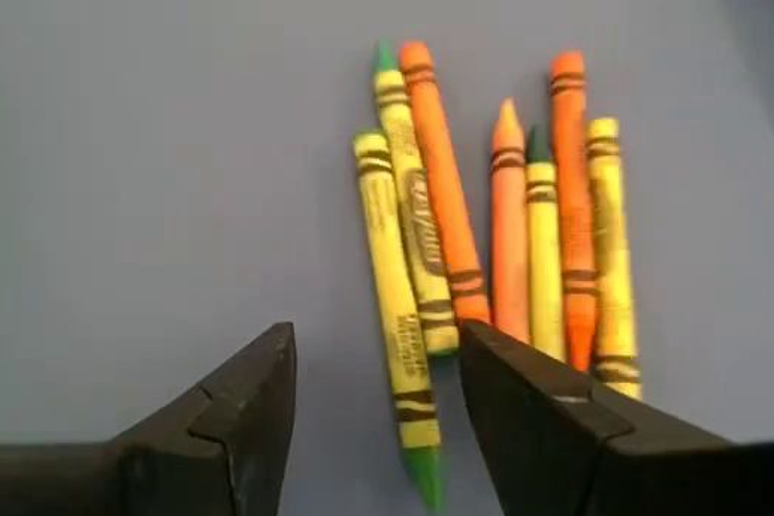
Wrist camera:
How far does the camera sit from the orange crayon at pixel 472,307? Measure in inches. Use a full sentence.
From the viewpoint of this photo, the orange crayon at pixel 472,307 is 4.4 inches away.

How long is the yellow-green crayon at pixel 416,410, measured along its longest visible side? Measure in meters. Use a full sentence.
The true length of the yellow-green crayon at pixel 416,410, not its pixel size, is 0.089 meters.

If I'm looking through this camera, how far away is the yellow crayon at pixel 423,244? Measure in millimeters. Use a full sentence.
The yellow crayon at pixel 423,244 is at a depth of 116 millimeters.

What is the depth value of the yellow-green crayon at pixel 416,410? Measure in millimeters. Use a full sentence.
In this image, the depth of the yellow-green crayon at pixel 416,410 is roughly 105 millimeters.

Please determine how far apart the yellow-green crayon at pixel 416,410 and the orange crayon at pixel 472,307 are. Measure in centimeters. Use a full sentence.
The actual distance between the yellow-green crayon at pixel 416,410 and the orange crayon at pixel 472,307 is close to 2.7 centimeters.

